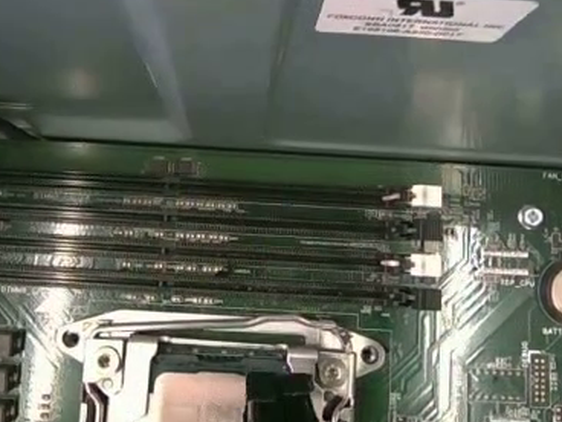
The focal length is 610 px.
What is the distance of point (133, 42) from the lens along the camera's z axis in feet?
0.355

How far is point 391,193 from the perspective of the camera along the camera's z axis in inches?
7.75

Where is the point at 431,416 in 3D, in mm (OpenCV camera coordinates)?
(47, 64, 197)

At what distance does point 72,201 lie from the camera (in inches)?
7.52

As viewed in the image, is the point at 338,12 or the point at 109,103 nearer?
the point at 338,12

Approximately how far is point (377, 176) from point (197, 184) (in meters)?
0.058

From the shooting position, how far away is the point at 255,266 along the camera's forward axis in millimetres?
194

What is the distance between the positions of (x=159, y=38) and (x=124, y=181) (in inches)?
3.70

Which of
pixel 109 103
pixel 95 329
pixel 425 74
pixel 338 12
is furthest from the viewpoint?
pixel 95 329

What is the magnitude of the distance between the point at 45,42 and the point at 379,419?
14.9 cm

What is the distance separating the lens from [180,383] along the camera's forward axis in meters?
0.184

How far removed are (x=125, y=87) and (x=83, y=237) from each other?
2.68 inches

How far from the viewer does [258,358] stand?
189 mm

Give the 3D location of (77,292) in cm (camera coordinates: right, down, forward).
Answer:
(-6.5, 2.6, 19.0)

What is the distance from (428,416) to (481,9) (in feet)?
0.474

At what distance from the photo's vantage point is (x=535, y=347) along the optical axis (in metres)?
0.202

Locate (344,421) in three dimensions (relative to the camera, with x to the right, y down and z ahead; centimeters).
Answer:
(1.9, 6.3, 18.8)

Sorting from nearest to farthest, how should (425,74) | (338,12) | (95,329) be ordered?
(338,12) → (425,74) → (95,329)

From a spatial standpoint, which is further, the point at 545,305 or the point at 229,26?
the point at 545,305

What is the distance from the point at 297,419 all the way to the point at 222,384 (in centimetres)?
5.6

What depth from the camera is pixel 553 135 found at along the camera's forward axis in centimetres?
16.3

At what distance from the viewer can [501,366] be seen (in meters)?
0.200

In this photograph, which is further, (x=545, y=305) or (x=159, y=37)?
(x=545, y=305)
